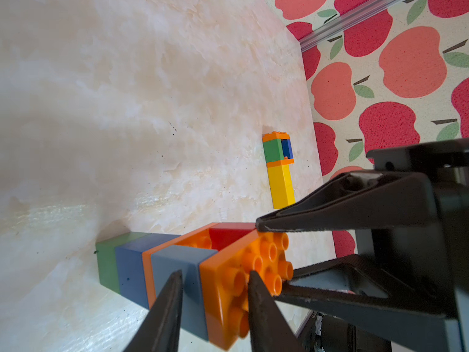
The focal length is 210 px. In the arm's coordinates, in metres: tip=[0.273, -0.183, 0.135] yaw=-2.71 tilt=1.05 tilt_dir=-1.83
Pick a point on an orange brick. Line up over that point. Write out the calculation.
Orange brick: pixel (256, 252)
Going straight down, the gripper lands at: (214, 279)
Offset right in the picture ≈ 0.022 m
Offset up in the picture ≈ 0.009 m
Picture right, in the arm's axes = (cos(yaw), sin(yaw)) = (cos(-2.71), sin(-2.71)) = (-0.908, -0.418)
Picture up, in the arm's axes = (-sin(yaw), cos(yaw)) = (0.418, -0.908)
Move = offset right × picture right + offset up × picture up = 0.022 × (-0.908, -0.418) + 0.009 × (0.418, -0.908) = (-0.016, -0.017) m
Goal = tip + move = (0.273, -0.183) + (-0.016, -0.017) = (0.257, -0.200) m
Distance to move = √((-0.016)² + (-0.017)²) = 0.023 m
Lined up before the move (within 0.02 m)? 0.023 ≥ 0.02, so no
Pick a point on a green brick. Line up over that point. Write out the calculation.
Green brick: pixel (105, 247)
Going straight down, the gripper lands at: (214, 279)
Offset right in the picture ≈ -0.007 m
Offset up in the picture ≈ 0.006 m
Picture right, in the arm's axes = (cos(yaw), sin(yaw)) = (cos(-2.71), sin(-2.71)) = (-0.908, -0.418)
Picture up, in the arm's axes = (-sin(yaw), cos(yaw)) = (0.418, -0.908)
Move = offset right × picture right + offset up × picture up = -0.007 × (-0.908, -0.418) + 0.006 × (0.418, -0.908) = (0.009, -0.003) m
Goal = tip + move = (0.273, -0.183) + (0.009, -0.003) = (0.282, -0.186) m
Distance to move = √(0.009² + (-0.003)²) = 0.009 m
Lined up before the move (within 0.02 m)? 0.009 < 0.02, so yes
